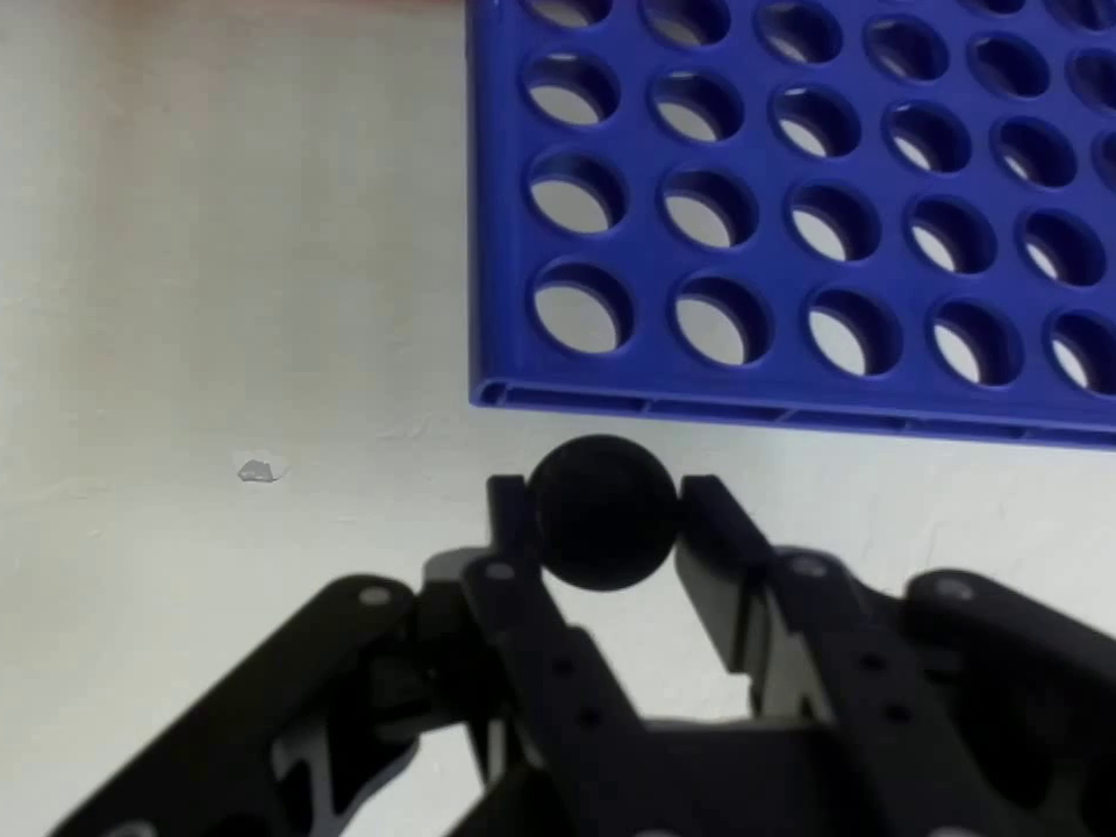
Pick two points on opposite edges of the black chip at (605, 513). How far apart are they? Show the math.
Real span ~ 3.0 cm
Edge pixels: (590, 435), (621, 589)
Span in pixels = sqrt((621 - 590)**2 + (589 - 435)**2) = 157 px
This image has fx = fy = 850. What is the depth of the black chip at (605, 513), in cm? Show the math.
Depth = focal length * real span / span in pixels = 850 * 3.0 / 157 = 16.2 cm
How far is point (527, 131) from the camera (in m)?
0.18
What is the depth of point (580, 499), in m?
0.16
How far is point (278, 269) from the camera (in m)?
0.35
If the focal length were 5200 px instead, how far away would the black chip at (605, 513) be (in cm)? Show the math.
Depth = focal length * real span / span in pixels = 5200 * 3.0 / 157 = 99.4 cm
